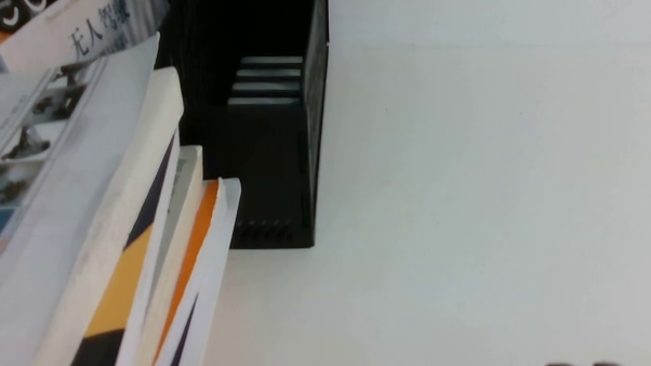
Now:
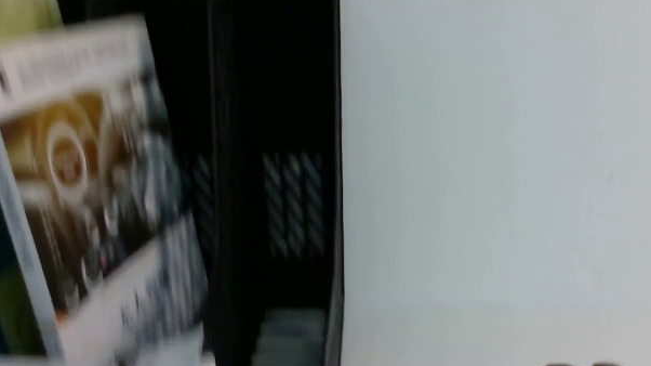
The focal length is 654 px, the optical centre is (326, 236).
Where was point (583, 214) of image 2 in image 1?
out of view
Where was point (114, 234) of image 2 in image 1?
out of view
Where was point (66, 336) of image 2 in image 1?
[8, 53]
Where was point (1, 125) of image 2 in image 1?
out of view
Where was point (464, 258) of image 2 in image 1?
out of view
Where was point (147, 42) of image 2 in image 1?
out of view
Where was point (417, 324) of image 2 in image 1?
[409, 63]
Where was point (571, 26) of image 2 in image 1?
out of view
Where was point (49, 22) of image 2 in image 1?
out of view
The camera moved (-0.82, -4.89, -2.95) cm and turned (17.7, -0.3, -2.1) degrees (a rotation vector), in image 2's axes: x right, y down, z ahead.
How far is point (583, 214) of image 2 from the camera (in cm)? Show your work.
In image 1: out of view, so can't triangulate
Depth by eye ≈ 58.1 cm
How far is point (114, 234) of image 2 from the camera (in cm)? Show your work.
In image 1: out of view, so can't triangulate
Depth by eye ≈ 43.5 cm
